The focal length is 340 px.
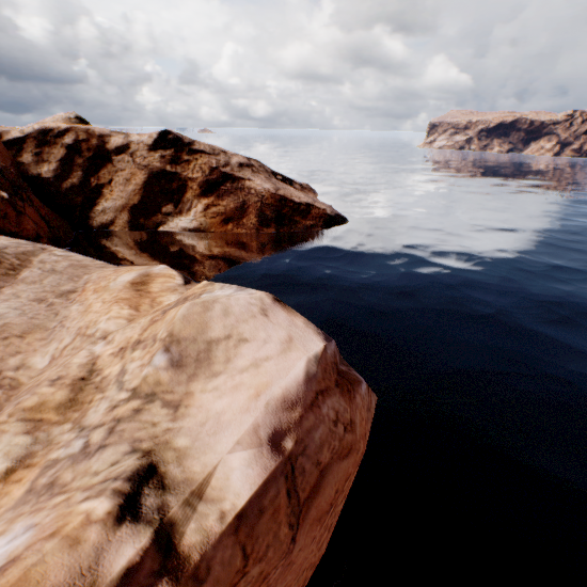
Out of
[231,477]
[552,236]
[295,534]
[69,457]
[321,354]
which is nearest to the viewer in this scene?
[231,477]

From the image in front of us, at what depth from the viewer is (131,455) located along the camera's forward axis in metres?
4.06

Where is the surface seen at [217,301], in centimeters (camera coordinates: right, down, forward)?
(-135, 15, 604)

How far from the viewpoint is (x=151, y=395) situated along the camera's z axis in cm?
498

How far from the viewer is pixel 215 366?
17.1 ft

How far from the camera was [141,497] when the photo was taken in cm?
351

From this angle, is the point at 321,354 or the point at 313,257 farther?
the point at 313,257

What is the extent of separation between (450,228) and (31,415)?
41.6m

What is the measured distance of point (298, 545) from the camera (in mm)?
4617

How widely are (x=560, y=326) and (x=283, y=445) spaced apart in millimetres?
23087

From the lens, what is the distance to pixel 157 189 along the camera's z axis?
120 feet

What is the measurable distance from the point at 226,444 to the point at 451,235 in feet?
125

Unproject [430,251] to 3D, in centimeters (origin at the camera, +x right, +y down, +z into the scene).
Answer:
(1298, -397, 3235)

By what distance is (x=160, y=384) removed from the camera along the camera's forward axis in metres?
5.10

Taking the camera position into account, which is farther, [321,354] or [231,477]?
[321,354]

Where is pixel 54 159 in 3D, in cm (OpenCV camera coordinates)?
(-2474, -1386, 3583)

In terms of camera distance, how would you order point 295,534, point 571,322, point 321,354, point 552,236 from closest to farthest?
1. point 295,534
2. point 321,354
3. point 571,322
4. point 552,236

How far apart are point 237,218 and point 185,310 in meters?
32.4

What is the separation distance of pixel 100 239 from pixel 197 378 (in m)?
34.3

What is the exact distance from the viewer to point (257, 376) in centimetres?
505

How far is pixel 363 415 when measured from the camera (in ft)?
20.2

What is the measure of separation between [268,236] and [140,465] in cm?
3282

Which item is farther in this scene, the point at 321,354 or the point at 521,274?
the point at 521,274
